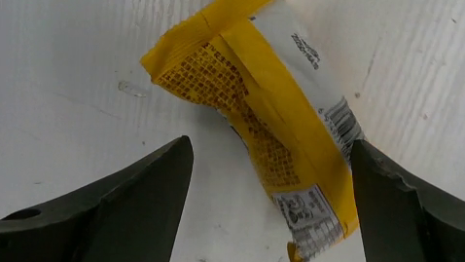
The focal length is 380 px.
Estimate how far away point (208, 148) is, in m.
0.176
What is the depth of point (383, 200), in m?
0.100
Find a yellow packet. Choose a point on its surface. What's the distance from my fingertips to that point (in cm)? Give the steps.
Where the fingertips would meet: pixel (270, 145), depth ≈ 14.9 cm
Yellow packet: pixel (241, 58), depth ≈ 13.3 cm
Ahead = object depth - fingertip depth = 13.3 - 14.9 = -1.6 cm
Right of the fingertips ≈ -0.9 cm
Down from the fingertips ≈ -3.2 cm
Total distance = √(ahead² + right² + down²) = √((-1.6)² + (-0.9)² + (-3.2)²) = 3.7 cm
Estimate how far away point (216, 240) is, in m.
0.192
